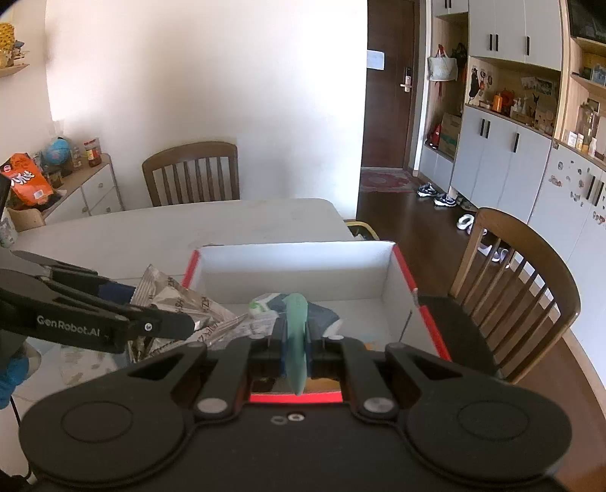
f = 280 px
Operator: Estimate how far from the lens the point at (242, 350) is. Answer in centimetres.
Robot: The camera is 8.7 centimetres from the point at (242, 350).
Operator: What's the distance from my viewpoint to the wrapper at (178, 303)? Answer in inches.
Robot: Close to 7.8 inches.
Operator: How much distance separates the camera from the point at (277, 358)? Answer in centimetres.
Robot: Depth: 9.3 centimetres.
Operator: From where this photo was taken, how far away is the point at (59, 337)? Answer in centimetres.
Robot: It's 9.3 centimetres away.
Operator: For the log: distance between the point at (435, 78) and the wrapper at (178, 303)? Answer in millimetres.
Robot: Estimated: 3036 millimetres.
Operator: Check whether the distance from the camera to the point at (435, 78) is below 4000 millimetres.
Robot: yes
